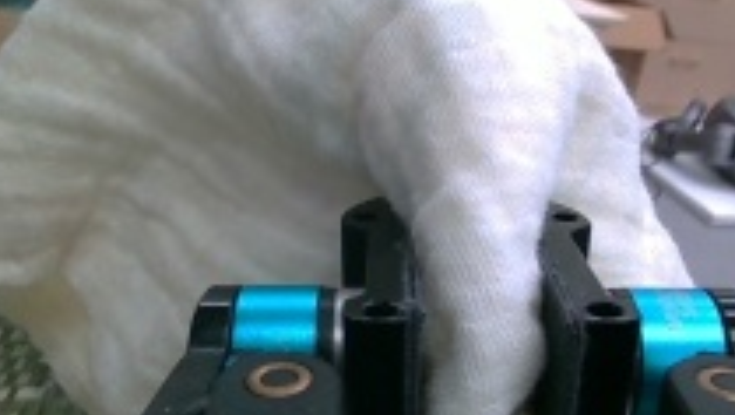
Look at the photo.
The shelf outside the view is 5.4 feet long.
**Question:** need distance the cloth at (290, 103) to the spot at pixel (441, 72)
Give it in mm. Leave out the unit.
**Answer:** 35

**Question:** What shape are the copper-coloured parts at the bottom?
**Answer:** They are round rings.

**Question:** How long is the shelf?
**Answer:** The shelf is 5.4 feet long.

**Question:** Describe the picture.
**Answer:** A black gripper with bright metallic accents is pinching a piece of white fabric, with a blurry room behind it.

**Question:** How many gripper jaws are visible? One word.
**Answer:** Two

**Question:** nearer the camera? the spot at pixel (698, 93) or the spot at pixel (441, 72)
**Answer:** spot at pixel (441, 72)

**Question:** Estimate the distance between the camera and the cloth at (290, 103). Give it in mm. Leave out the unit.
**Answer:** 126

